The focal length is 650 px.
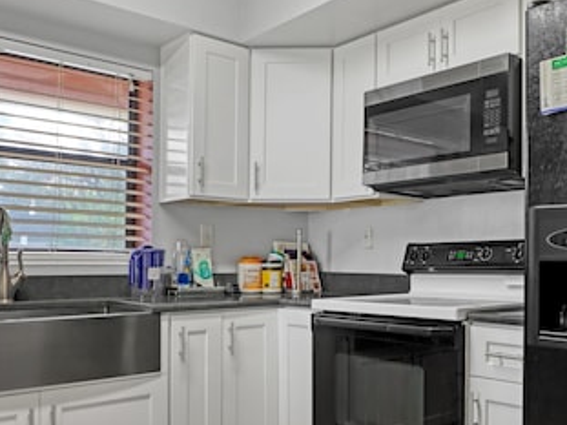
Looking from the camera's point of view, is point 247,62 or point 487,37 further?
point 247,62

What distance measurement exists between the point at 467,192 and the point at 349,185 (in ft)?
1.98

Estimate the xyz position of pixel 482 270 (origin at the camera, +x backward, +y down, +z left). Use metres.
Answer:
(-2.58, 0.24, -0.82)

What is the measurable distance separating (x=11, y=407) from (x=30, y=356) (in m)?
0.18

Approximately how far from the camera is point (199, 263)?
11.3 ft

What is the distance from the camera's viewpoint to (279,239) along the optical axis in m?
3.75

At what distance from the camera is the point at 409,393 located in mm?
2252

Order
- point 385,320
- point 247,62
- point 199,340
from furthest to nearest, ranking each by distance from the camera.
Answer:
point 247,62, point 199,340, point 385,320

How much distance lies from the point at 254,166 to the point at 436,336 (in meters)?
1.50

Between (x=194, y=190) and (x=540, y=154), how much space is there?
1929 millimetres

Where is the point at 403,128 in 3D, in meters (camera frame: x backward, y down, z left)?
(-2.70, -0.35, -0.51)

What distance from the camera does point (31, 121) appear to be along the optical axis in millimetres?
3197

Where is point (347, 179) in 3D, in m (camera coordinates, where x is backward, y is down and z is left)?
(-3.10, -0.16, -0.31)

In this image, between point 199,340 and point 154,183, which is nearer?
point 199,340

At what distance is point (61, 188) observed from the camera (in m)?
3.25

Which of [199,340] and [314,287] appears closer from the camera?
[199,340]

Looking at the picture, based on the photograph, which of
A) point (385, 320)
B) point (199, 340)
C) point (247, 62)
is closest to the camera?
point (385, 320)

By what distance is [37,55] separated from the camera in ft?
10.6

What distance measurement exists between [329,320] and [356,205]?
841mm

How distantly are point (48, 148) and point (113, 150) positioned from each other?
1.01 ft

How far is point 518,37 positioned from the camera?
2357mm

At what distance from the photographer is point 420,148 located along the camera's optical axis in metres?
2.61

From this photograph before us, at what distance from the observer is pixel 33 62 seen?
324 cm
